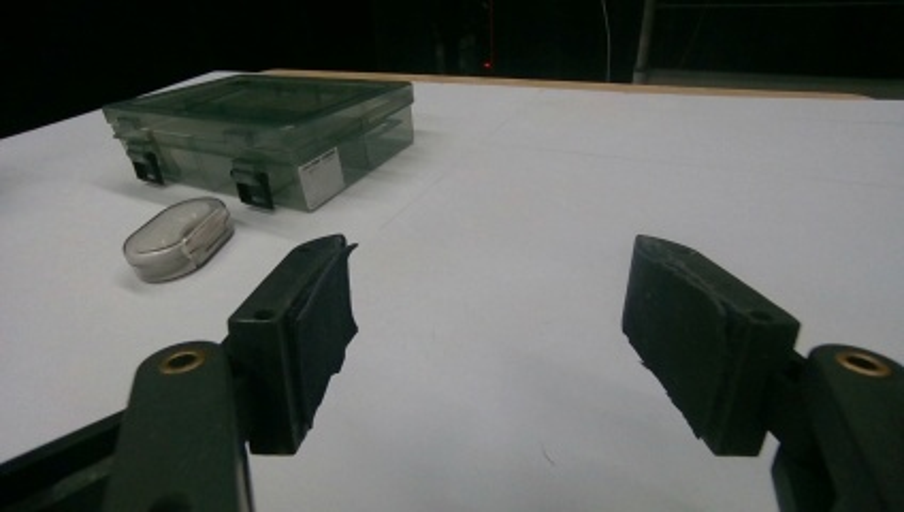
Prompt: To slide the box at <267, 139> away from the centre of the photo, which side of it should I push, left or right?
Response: right

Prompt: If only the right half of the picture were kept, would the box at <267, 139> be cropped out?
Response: yes

